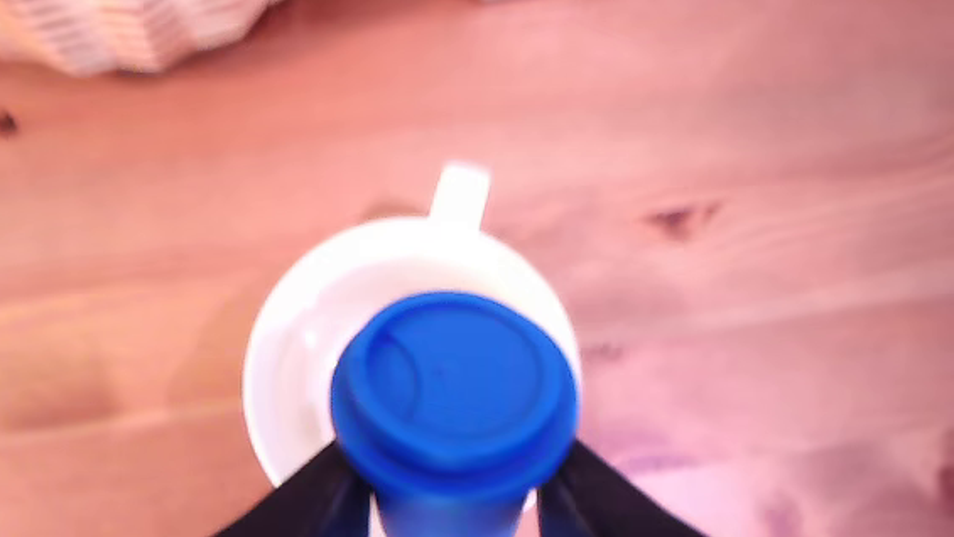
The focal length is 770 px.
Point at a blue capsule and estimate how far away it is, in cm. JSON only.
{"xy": [453, 411], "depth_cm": 9.5}
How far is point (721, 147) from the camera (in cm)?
29.4
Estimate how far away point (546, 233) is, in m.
0.282
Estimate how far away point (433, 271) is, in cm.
21.4
